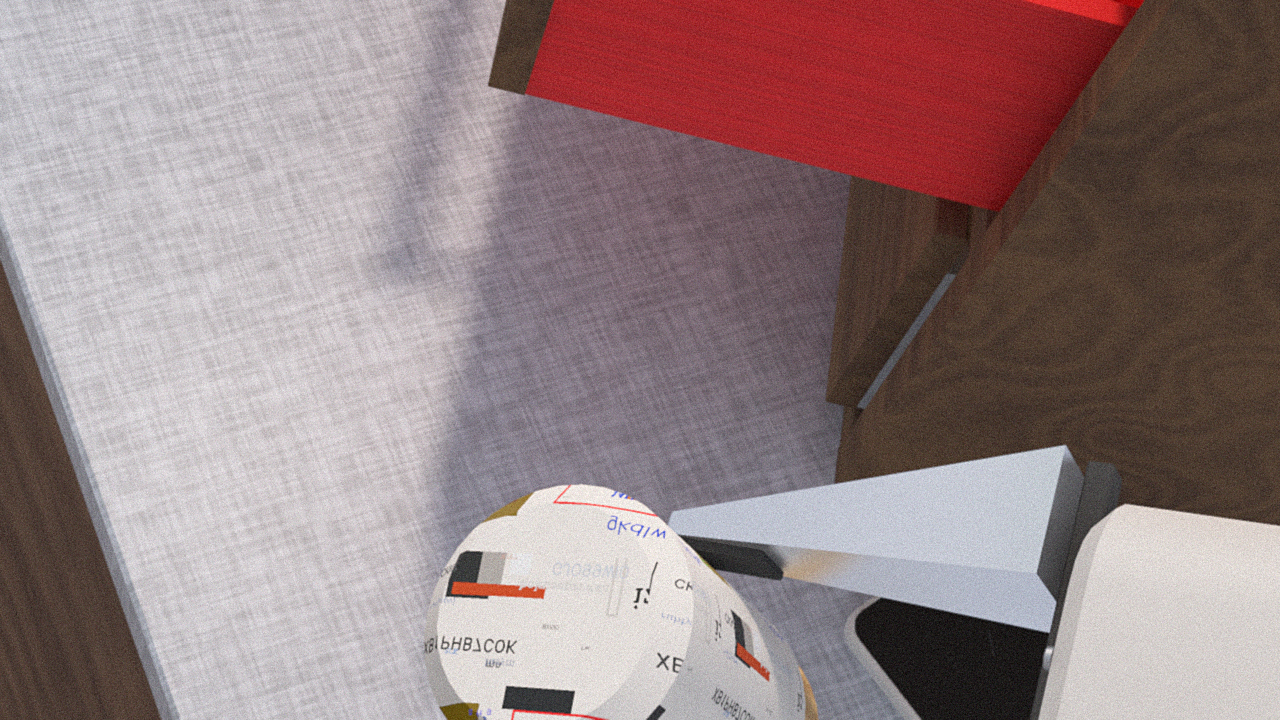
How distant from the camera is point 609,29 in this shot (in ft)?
2.292

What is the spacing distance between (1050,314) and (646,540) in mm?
315

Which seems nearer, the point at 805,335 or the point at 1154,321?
the point at 1154,321

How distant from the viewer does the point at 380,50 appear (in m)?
0.925

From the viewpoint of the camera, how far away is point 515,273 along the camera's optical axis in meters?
0.891

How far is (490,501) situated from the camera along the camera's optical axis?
0.844 metres

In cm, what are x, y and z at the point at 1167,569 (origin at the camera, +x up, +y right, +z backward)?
(-4.1, 10.4, -45.5)

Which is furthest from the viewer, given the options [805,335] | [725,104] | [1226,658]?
[805,335]

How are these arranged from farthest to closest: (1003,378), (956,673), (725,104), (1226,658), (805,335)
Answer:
(805,335), (956,673), (1003,378), (725,104), (1226,658)

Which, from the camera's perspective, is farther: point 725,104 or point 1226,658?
point 725,104

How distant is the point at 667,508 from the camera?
858mm

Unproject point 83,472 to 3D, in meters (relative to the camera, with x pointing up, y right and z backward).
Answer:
(-0.040, -0.198, -0.824)

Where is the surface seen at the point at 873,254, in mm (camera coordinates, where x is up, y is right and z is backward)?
(39, 86, -850)

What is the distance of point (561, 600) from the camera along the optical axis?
472mm

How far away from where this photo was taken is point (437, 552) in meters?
0.830

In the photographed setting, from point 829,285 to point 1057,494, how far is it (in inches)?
17.76

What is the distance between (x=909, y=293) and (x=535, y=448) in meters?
0.155

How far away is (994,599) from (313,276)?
435 mm

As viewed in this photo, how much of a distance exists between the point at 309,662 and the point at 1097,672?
1.334 feet

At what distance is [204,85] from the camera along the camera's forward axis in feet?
2.950

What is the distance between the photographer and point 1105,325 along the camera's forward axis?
754mm

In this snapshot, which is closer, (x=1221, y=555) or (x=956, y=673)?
(x=1221, y=555)

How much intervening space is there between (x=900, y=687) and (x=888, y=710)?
0.010 meters
